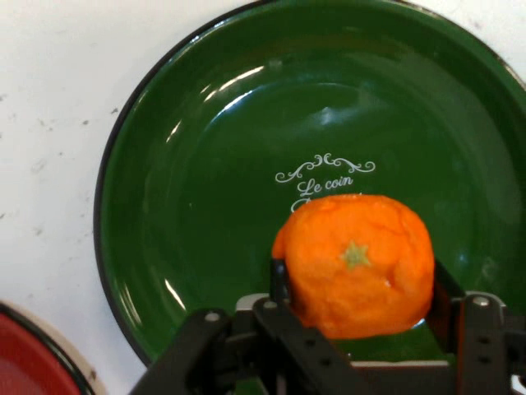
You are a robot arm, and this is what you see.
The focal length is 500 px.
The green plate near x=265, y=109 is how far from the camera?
276 mm.
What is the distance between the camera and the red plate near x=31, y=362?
234 mm.
